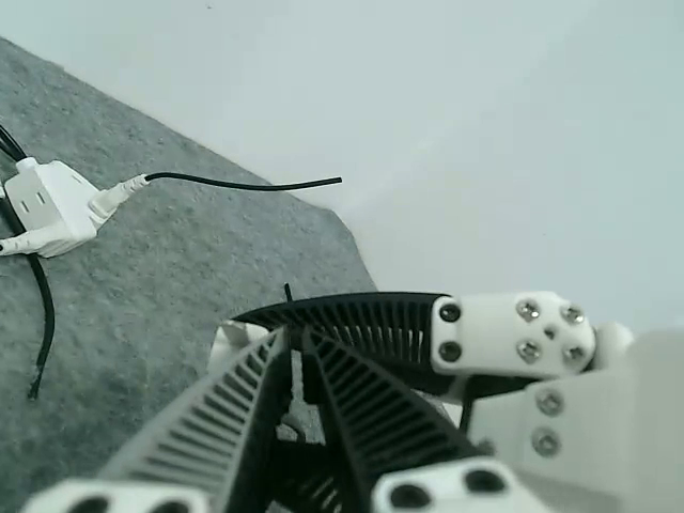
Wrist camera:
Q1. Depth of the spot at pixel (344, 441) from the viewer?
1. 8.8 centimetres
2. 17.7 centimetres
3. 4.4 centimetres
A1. 1.

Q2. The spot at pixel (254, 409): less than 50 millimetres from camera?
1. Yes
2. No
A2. 2.

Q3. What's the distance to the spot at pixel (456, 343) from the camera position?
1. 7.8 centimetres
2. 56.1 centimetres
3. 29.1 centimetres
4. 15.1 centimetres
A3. 4.

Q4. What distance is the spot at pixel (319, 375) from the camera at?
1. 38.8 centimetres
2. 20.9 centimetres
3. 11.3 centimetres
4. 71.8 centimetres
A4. 3.

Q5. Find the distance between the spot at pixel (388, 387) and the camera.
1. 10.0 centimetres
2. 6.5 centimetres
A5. 1.

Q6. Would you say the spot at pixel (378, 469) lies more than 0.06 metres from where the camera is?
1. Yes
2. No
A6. 1.

